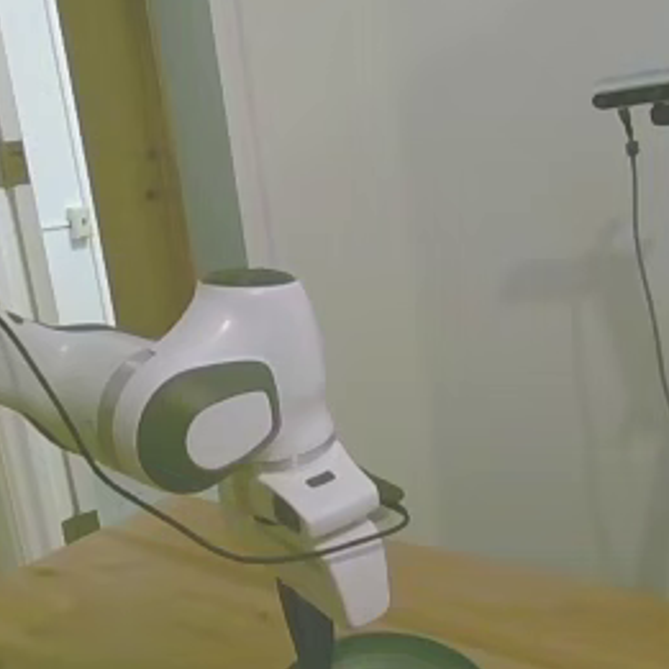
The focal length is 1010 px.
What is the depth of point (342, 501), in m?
0.71
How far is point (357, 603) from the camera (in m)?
0.72
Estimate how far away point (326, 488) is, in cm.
72.1
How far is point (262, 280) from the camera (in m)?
0.69
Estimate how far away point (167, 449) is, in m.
0.64
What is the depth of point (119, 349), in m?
0.70
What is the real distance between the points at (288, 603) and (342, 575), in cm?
13.5
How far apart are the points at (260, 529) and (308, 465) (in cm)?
10.3
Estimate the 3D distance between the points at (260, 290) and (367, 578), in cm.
21.8
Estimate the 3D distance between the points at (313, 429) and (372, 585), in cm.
12.0
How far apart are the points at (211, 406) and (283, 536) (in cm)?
17.6
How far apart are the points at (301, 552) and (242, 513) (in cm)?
8.8
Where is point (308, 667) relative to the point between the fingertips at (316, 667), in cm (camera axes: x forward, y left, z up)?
-1.3, 0.6, 0.4
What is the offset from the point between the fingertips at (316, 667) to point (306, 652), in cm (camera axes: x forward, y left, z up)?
-1.9, 0.8, 1.8
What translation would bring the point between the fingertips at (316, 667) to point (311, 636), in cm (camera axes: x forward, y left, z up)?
-3.4, 0.4, 3.5
